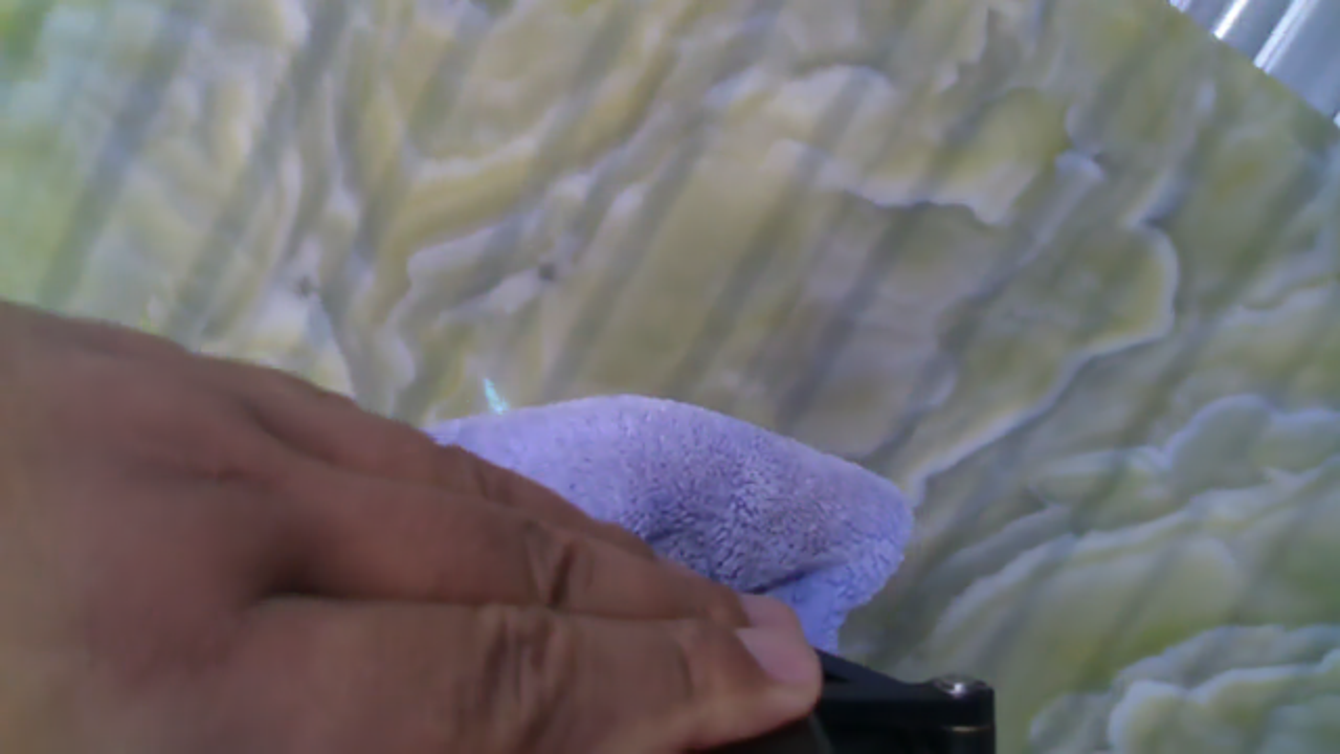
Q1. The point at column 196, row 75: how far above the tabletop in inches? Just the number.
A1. 0.0

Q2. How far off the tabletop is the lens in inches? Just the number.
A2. 13.0

